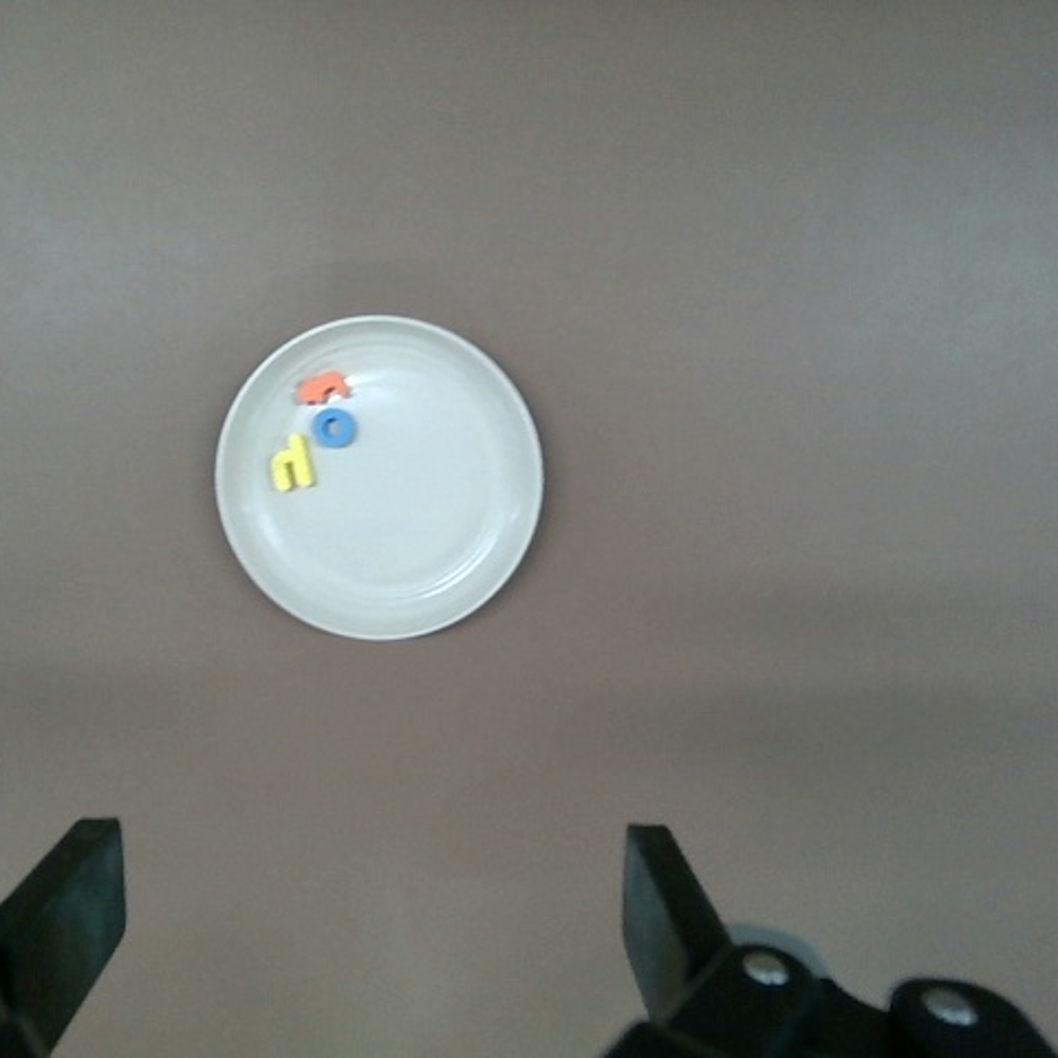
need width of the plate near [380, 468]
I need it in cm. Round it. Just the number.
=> 20
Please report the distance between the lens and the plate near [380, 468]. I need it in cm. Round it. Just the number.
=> 54
